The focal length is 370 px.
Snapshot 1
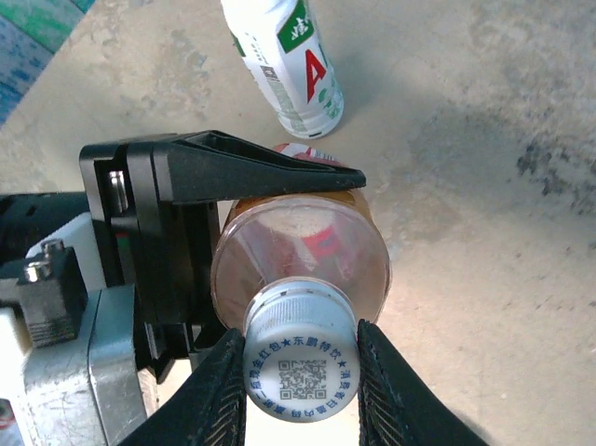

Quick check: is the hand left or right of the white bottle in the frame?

right

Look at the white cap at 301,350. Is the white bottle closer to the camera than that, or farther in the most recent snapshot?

farther

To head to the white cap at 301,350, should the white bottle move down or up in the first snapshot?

down

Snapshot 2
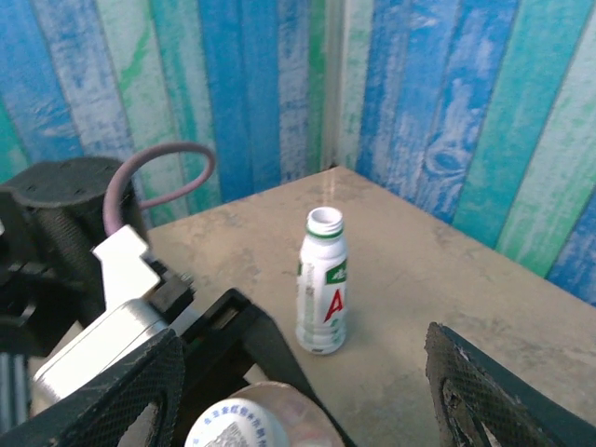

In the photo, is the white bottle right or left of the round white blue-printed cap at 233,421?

right

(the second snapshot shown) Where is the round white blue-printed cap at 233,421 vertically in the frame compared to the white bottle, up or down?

down

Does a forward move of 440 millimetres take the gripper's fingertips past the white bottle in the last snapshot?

yes

